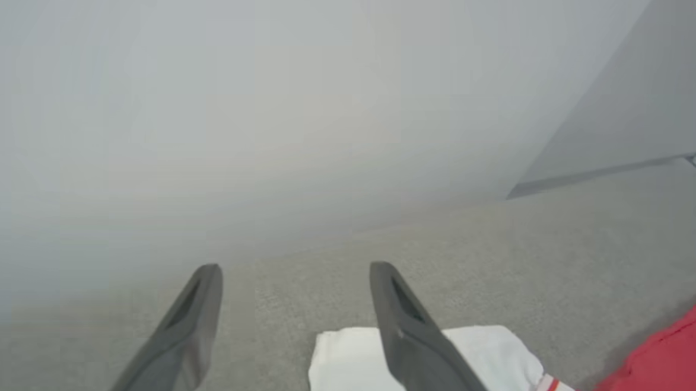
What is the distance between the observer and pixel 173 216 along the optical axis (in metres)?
0.399

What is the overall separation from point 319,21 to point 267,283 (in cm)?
22.1

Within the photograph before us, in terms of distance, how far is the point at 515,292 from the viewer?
323mm

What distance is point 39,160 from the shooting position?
0.297 metres

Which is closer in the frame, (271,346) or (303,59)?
(271,346)

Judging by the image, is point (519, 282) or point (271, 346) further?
point (519, 282)

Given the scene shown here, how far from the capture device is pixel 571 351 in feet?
0.942

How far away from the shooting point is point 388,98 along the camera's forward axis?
406 mm

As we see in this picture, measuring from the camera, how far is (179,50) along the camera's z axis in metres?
0.286

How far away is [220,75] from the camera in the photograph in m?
0.314

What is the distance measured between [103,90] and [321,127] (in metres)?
0.206

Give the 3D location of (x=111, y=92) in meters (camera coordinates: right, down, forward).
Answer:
(-0.194, -0.086, 0.285)

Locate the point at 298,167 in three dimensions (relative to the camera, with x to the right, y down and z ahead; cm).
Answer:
(-5.8, -3.2, 42.4)

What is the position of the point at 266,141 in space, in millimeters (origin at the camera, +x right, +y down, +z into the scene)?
(-85, -56, 381)

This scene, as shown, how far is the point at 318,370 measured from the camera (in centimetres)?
23.1

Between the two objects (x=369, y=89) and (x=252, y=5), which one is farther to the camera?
(x=369, y=89)

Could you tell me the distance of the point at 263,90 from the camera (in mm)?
340

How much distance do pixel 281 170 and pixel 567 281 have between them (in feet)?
0.974

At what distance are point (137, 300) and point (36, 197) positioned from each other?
180mm

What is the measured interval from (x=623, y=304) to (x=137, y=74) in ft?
1.488

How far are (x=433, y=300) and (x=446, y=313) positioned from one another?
1.4cm
